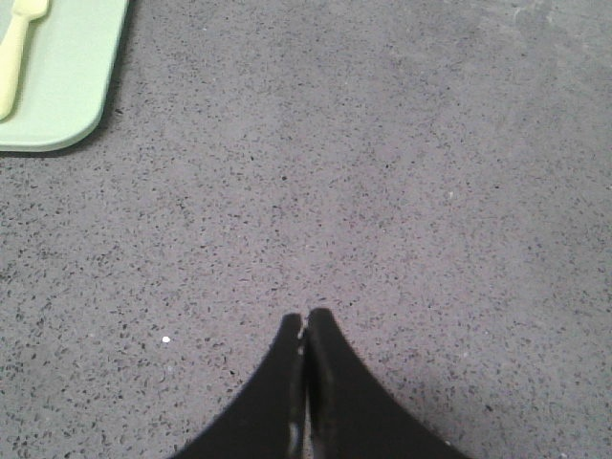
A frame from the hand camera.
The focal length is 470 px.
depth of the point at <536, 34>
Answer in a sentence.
The range from the camera to the point at <536, 34> is 42.7 cm.

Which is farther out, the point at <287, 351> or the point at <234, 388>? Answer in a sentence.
Of the point at <287, 351> and the point at <234, 388>, the one farther from the camera is the point at <234, 388>.

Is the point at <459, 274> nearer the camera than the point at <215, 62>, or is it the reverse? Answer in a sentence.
Of the point at <459, 274> and the point at <215, 62>, nearest the camera position is the point at <459, 274>.

